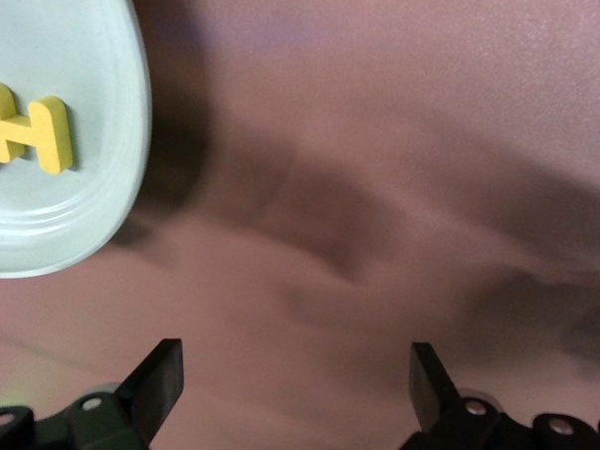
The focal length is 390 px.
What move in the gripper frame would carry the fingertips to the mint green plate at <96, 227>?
Left by 9.0 cm, up by 5.6 cm, forward by 1.1 cm.
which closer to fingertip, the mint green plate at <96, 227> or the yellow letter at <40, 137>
The mint green plate.
